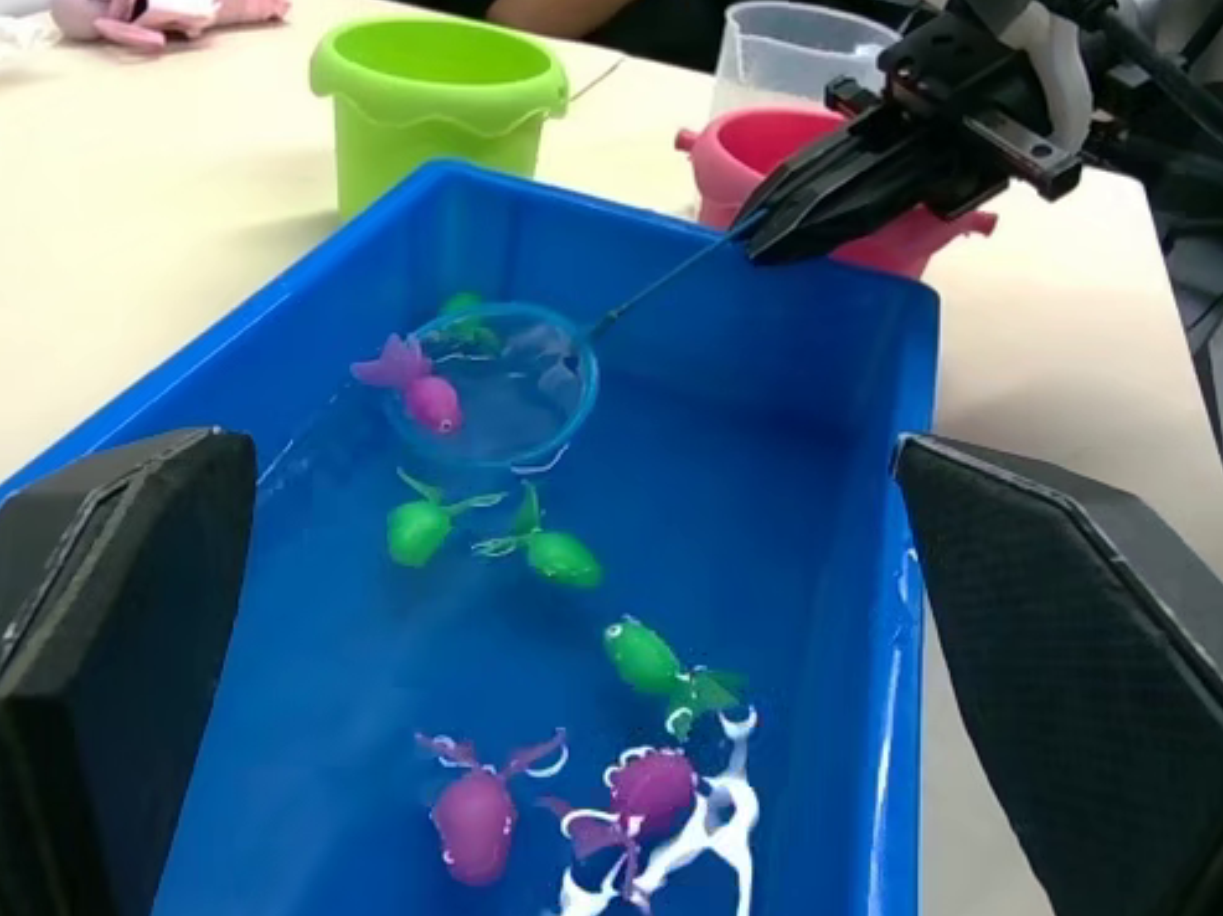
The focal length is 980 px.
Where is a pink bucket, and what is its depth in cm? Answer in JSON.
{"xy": [725, 175], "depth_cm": 38.1}
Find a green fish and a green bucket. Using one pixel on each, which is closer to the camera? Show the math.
Green fish: pixel (646, 664), depth ≈ 25.5 cm
Green bucket: pixel (427, 88), depth ≈ 42.8 cm
Depths: 25.5 < 42.8
Closer to the camera: green fish
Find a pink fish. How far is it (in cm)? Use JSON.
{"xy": [405, 371], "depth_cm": 33.1}
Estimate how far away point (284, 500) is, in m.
0.306
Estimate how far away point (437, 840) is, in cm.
22.5
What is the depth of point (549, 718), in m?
0.253
